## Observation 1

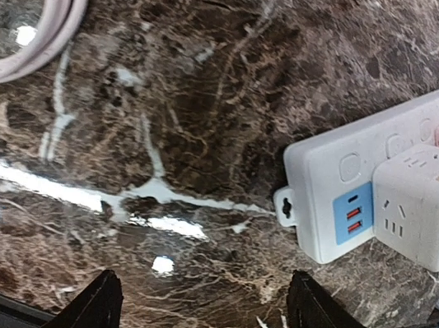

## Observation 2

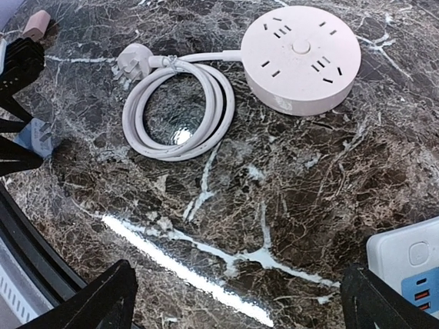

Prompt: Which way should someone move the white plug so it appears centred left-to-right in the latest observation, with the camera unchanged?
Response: Right

